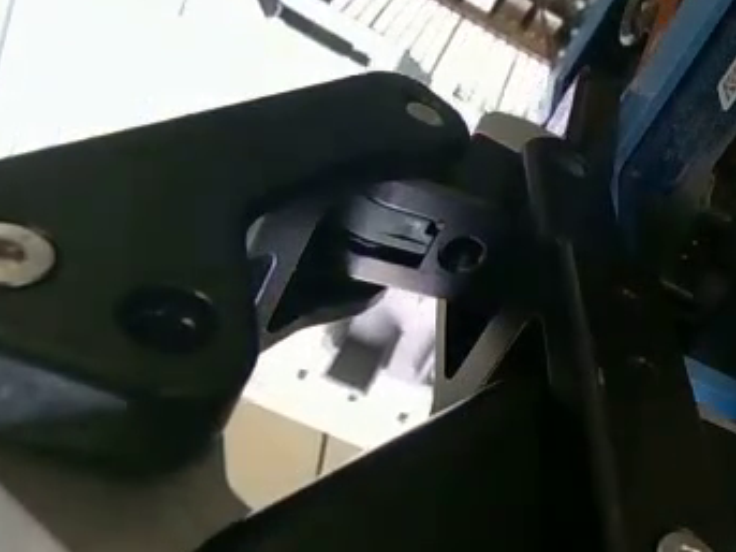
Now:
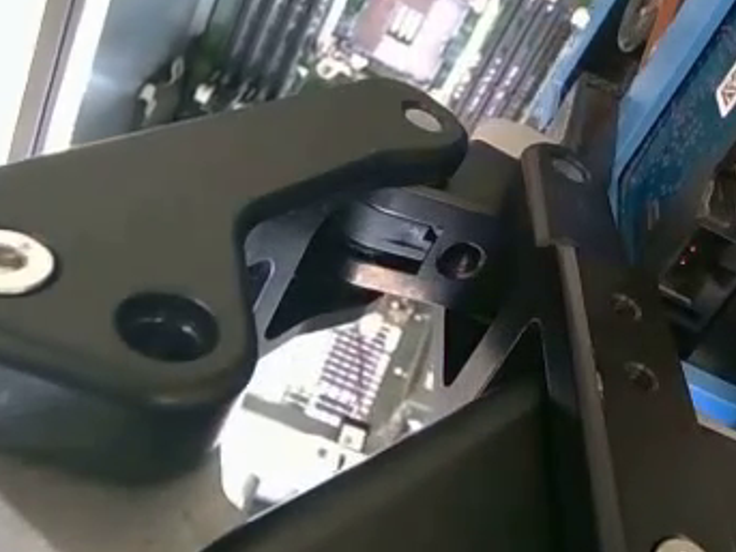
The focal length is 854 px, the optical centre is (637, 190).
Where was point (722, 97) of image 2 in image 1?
moved
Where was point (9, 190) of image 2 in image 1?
on the gripper
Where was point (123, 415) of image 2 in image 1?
on the gripper
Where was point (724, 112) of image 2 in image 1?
moved
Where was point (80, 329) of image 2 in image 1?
on the gripper
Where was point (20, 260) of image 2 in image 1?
on the gripper
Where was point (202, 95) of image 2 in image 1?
out of view
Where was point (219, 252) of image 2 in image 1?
on the gripper
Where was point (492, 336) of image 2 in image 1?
on the gripper
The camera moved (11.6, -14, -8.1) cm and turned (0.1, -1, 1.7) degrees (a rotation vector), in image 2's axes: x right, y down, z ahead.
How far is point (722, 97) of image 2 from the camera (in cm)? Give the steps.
Match in image 1: it moved, so can't triangulate
Depth ≈ 11.7 cm
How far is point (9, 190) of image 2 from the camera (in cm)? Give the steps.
Match in image 1: it moves with the camera, so can't triangulate
Depth ≈ 7.0 cm
